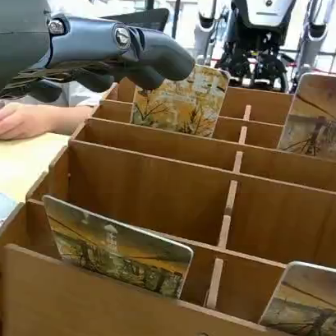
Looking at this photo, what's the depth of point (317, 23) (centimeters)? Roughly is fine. 214 cm.
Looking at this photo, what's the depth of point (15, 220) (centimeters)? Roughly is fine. 16 cm.
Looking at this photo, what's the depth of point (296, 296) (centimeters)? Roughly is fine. 12 cm.
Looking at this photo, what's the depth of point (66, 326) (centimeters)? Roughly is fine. 15 cm.
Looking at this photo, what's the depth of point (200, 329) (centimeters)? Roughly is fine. 14 cm.
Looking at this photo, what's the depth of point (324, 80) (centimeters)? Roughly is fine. 19 cm.
